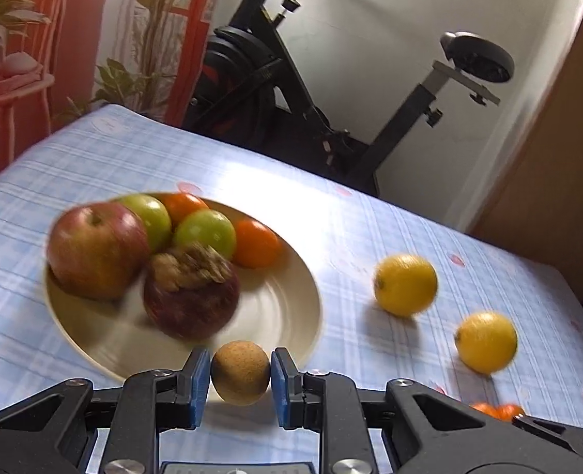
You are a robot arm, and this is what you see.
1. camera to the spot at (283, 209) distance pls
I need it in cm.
41.7 centimeters
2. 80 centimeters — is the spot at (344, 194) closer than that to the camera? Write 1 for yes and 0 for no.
1
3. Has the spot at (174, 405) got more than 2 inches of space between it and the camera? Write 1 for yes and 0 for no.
1
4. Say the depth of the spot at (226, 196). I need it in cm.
39.4 centimeters
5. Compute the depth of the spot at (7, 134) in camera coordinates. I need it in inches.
23.8 inches
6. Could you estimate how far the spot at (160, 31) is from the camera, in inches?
33.2 inches
